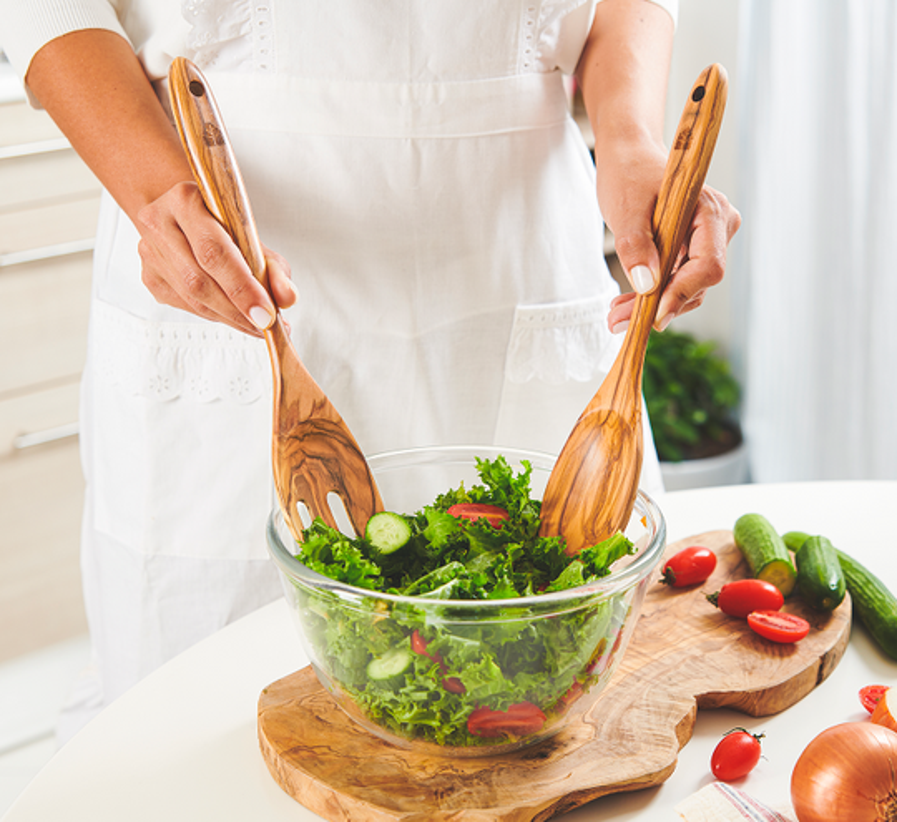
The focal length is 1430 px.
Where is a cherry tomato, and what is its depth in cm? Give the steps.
Position in the image: (505, 721)
Opposite edges: (467, 724), (544, 718)
Apparent size = √((544 - 467)² + (724 - 718)²) = 77 px
Real size ≈ 4.0 cm
Distance = focal length · real size / apparent size = 1430 · 4.0 / 77 = 74.3 cm
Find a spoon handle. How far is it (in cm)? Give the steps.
Position in the image: (678, 196)
Opposite edges: (635, 382), (715, 63)
Apparent size = √((715 - 635)² + (382 - 63)²) = 329 px
Real size ≈ 19.2 cm
Distance = focal length · real size / apparent size = 1430 · 19.2 / 329 = 83.5 cm
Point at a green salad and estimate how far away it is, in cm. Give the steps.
Position in the image: (447, 626)
Opposite edges: (301, 616), (627, 613)
Apparent size = √((627 - 301)² + (616 - 613)²) = 326 px
Real size ≈ 16.8 cm
Distance = focal length · real size / apparent size = 1430 · 16.8 / 326 = 73.7 cm
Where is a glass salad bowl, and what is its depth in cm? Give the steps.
Position in the image: (464, 640)
Opposite edges: (298, 630), (633, 626)
Apparent size = √((633 - 298)² + (630 - 626)²) = 335 px
Real size ≈ 17.1 cm
Distance = focal length · real size / apparent size = 1430 · 17.1 / 335 = 73.0 cm
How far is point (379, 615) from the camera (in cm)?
70.8
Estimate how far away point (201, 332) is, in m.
1.05
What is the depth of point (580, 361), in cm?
111.5
